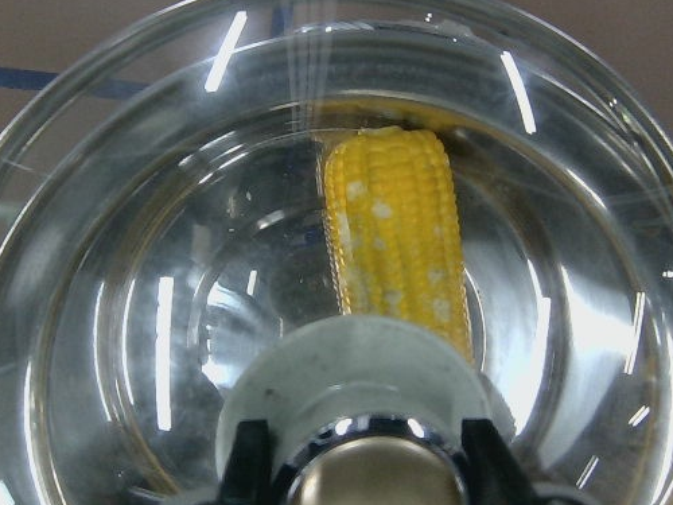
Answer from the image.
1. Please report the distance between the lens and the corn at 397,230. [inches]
8.9 in
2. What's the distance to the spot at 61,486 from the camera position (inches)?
8.3 in
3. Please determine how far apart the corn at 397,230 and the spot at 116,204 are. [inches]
3.9 in
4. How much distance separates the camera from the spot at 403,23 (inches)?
7.6 in
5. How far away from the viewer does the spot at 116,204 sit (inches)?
8.2 in
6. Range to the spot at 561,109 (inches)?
7.7 in
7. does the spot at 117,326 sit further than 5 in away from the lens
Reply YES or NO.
YES
